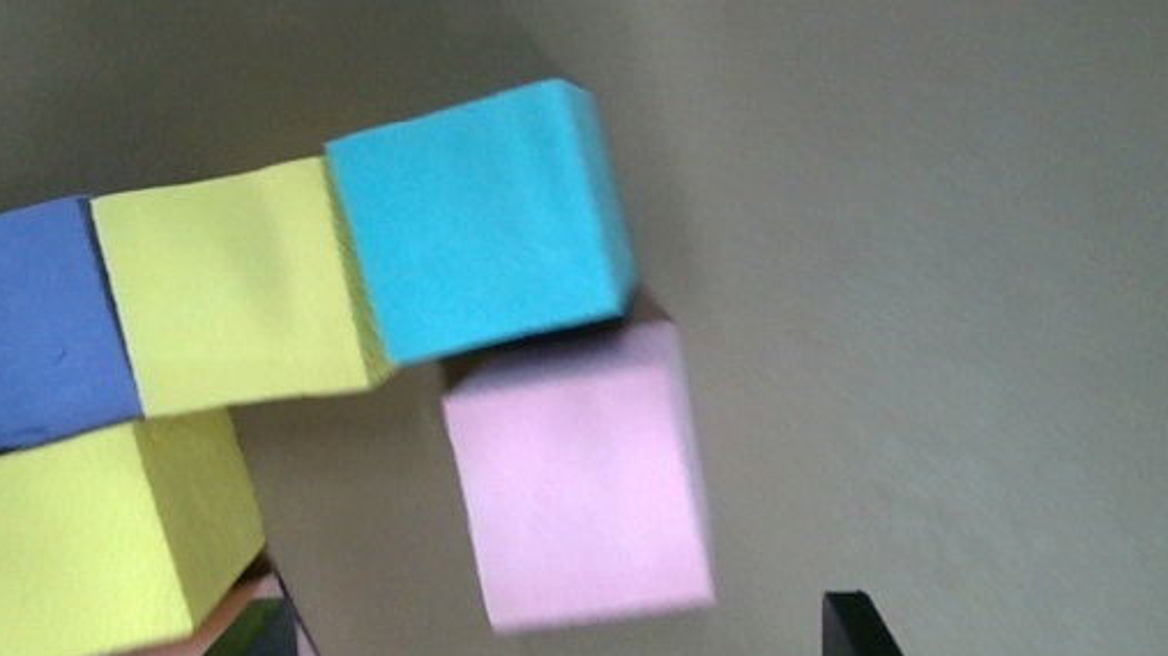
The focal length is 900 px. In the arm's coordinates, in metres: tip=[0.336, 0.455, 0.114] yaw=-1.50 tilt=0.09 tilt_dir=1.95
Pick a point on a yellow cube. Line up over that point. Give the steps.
Yellow cube: at (243, 284)
Where the gripper would land: (596, 482)
Offset right in the image ≈ -0.087 m
Offset up in the image ≈ 0.051 m
Image right, in the arm's axes = (cos(yaw), sin(yaw)) = (cos(-1.50), sin(-1.50)) = (0.071, -0.997)
Image up, in the arm's axes = (-sin(yaw), cos(yaw)) = (0.997, 0.071)
Move = offset right · image right + offset up · image up = -0.087 · (0.071, -0.997) + 0.051 · (0.997, 0.071) = (0.045, 0.090) m
New position = tip + move = (0.336, 0.455) + (0.045, 0.090) = (0.381, 0.545) m
Length of the move = √(0.045² + 0.090²) = 0.101 m
Lined up before moving (within 0.02 m)? 0.101 ≥ 0.02, so no
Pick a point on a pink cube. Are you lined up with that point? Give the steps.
Pink cube: at (581, 470)
Where the gripper would land: (596, 482)
Offset right in the image ≈ -0.004 m
Offset up in the image ≈ 0.003 m
Image right, in the arm's axes = (cos(yaw), sin(yaw)) = (cos(-1.50), sin(-1.50)) = (0.071, -0.997)
Image up, in the arm's axes = (-sin(yaw), cos(yaw)) = (0.997, 0.071)
Move = offset right · image right + offset up · image up = -0.004 · (0.071, -0.997) + 0.003 · (0.997, 0.071) = (0.003, 0.004) m
New position = tip + move = (0.336, 0.455) + (0.003, 0.004) = (0.339, 0.459) m
Length of the move = √(0.003² + 0.004²) = 0.005 m
Lined up (within 0.02 m)? 0.005 < 0.02, so yes
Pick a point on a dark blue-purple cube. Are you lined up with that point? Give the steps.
Dark blue-purple cube: at (5, 328)
Where the gripper would land: (596, 482)
Offset right in the image ≈ -0.150 m
Offset up in the image ≈ 0.040 m
Image right, in the arm's axes = (cos(yaw), sin(yaw)) = (cos(-1.50), sin(-1.50)) = (0.071, -0.997)
Image up, in the arm's axes = (-sin(yaw), cos(yaw)) = (0.997, 0.071)
Move = offset right · image right + offset up · image up = -0.150 · (0.071, -0.997) + 0.040 · (0.997, 0.071) = (0.029, 0.152) m
New position = tip + move = (0.336, 0.455) + (0.029, 0.152) = (0.365, 0.607) m
Length of the move = √(0.029² + 0.152²) = 0.155 m
Lined up (within 0.02 m)? 0.155 ≥ 0.02, so no
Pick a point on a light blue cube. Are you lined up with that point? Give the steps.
Light blue cube: at (482, 217)
Where the gripper would land: (596, 482)
Offset right in the image ≈ -0.025 m
Offset up in the image ≈ 0.067 m
Image right, in the arm's axes = (cos(yaw), sin(yaw)) = (cos(-1.50), sin(-1.50)) = (0.071, -0.997)
Image up, in the arm's axes = (-sin(yaw), cos(yaw)) = (0.997, 0.071)
Move = offset right · image right + offset up · image up = -0.025 · (0.071, -0.997) + 0.067 · (0.997, 0.071) = (0.065, 0.030) m
New position = tip + move = (0.336, 0.455) + (0.065, 0.030) = (0.401, 0.485) m
Length of the move = √(0.065² + 0.030²) = 0.072 m
Lined up (within 0.02 m)? 0.072 ≥ 0.02, so no
